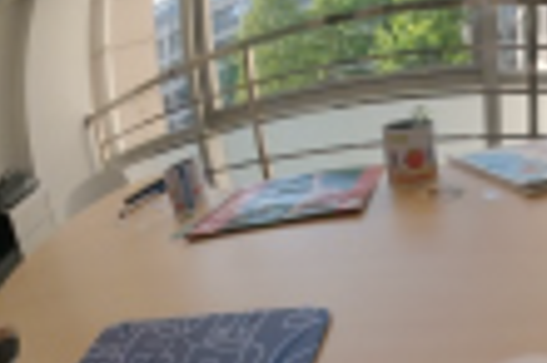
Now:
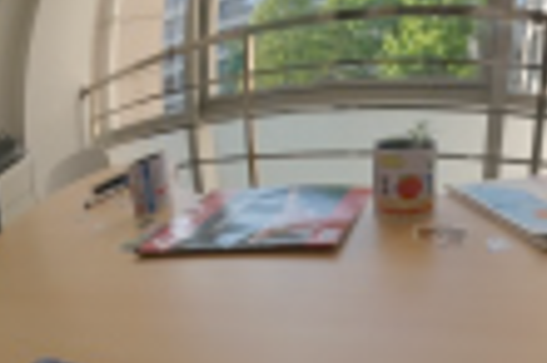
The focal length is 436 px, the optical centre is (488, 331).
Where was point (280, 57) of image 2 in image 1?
[274, 64]
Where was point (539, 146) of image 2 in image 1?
[535, 120]
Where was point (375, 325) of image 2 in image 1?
[397, 256]
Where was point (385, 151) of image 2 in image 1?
[392, 131]
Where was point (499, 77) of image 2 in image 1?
[490, 59]
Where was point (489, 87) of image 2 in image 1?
[482, 70]
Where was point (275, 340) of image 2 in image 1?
[322, 274]
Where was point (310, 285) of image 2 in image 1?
[344, 237]
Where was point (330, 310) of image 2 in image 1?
[362, 251]
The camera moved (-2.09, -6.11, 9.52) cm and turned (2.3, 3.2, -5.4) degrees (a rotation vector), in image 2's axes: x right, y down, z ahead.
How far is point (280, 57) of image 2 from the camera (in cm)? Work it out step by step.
Match in image 1: (274, 64)
Lens distortion: too large to triangulate
Depth ≈ 149.1 cm
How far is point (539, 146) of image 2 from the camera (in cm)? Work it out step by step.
Match in image 1: (535, 120)
Lens distortion: too large to triangulate
Depth ≈ 168.0 cm
